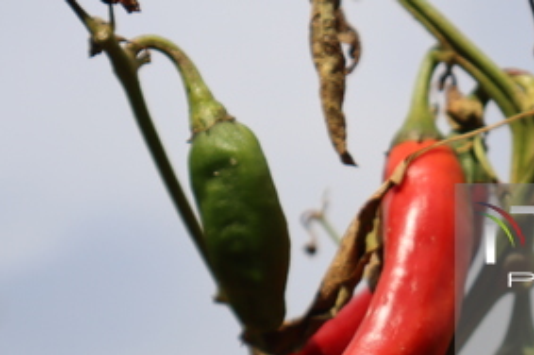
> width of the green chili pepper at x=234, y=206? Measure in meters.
0.019 m
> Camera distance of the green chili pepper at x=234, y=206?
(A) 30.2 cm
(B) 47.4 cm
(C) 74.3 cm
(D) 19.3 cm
B
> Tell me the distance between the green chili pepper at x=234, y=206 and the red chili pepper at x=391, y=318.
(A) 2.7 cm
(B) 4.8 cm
B
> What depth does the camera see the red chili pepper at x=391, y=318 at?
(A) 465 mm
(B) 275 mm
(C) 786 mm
A
